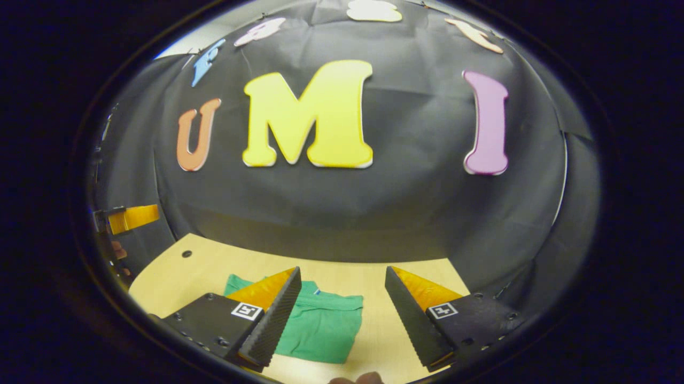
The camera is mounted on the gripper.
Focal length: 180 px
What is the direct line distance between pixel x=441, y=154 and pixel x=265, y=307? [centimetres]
40.2 centimetres

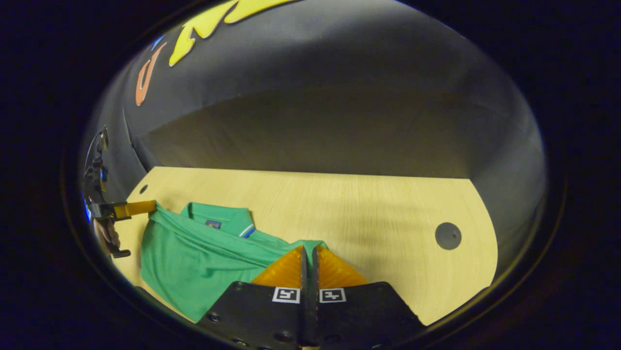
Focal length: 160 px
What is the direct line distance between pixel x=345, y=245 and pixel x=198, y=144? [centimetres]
35.2 centimetres

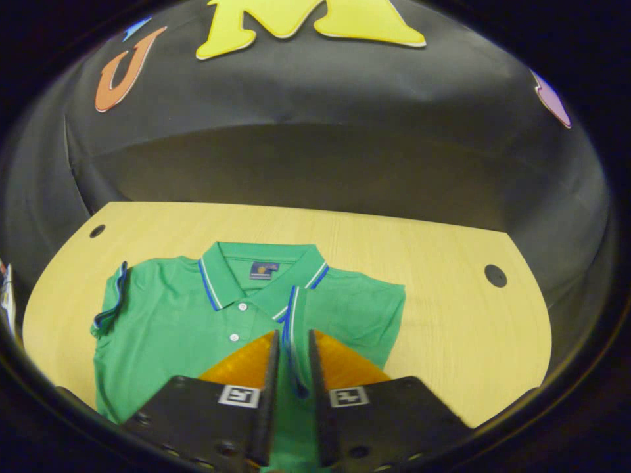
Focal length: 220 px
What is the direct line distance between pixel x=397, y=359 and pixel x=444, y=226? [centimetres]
30.2 centimetres

